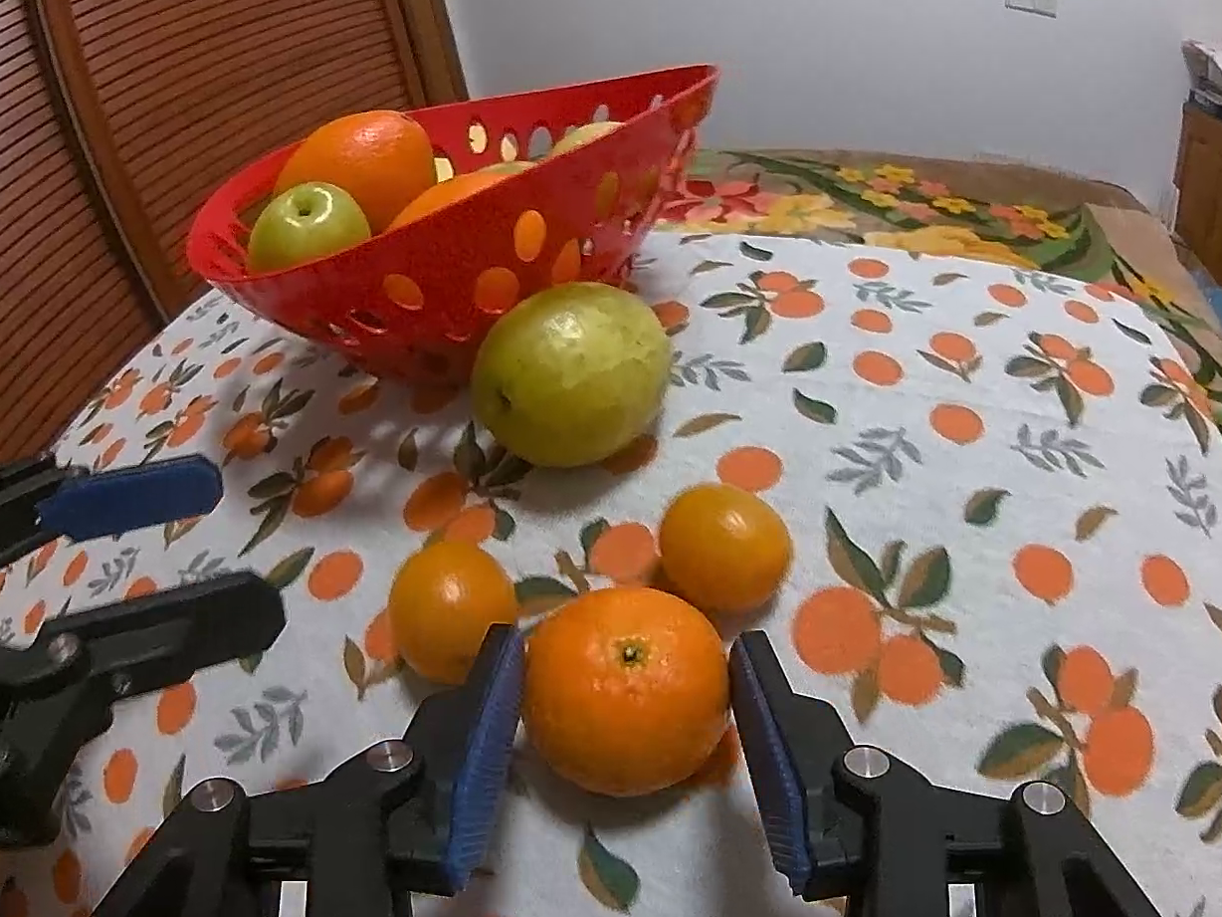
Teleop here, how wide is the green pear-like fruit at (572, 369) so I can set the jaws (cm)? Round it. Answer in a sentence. Side to side, the width of the green pear-like fruit at (572, 369) is about 6cm.
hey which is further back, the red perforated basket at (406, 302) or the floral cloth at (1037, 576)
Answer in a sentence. Of the pair the red perforated basket at (406, 302) and the floral cloth at (1037, 576), the one farther out is the red perforated basket.
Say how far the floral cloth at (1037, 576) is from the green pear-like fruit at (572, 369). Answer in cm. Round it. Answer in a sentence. Measured point to point, the floral cloth at (1037, 576) and the green pear-like fruit at (572, 369) are 15cm apart.
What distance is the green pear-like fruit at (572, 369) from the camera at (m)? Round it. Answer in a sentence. The camera is separated from the green pear-like fruit at (572, 369) by 0.17m.
